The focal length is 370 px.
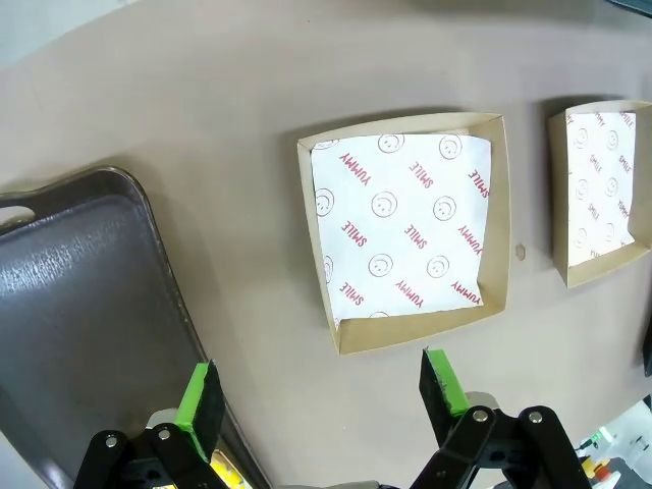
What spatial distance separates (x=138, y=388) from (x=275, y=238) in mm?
174

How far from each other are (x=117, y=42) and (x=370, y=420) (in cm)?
36.1

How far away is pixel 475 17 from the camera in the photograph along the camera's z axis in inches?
8.27

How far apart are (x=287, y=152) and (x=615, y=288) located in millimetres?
359

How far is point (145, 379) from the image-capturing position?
26.2 cm

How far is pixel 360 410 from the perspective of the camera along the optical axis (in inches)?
11.88

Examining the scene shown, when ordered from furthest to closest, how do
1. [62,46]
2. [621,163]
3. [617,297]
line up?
1. [617,297]
2. [621,163]
3. [62,46]

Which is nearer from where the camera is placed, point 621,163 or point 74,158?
point 74,158

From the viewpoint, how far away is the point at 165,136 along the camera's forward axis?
0.213 m

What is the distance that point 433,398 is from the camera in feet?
0.378

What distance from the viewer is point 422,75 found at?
8.67 inches

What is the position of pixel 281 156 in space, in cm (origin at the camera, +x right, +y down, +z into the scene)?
(-2.7, -5.8, 22.7)

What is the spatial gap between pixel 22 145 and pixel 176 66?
13.3 cm

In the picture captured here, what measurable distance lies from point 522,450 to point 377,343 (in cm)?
16.6

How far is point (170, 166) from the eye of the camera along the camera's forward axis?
220 millimetres

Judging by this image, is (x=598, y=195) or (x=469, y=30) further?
(x=598, y=195)

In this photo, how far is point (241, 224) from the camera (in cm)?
23.8

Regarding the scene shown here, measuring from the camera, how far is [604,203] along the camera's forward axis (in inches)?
10.59

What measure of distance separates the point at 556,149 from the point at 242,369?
29.6 centimetres

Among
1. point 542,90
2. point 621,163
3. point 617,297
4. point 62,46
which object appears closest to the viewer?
point 62,46

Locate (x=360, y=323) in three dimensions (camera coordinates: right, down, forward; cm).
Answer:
(2.5, 5.4, 26.5)

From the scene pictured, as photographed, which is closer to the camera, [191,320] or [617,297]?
[191,320]

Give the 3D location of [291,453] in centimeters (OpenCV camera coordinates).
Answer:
(-3.1, 19.3, 31.1)
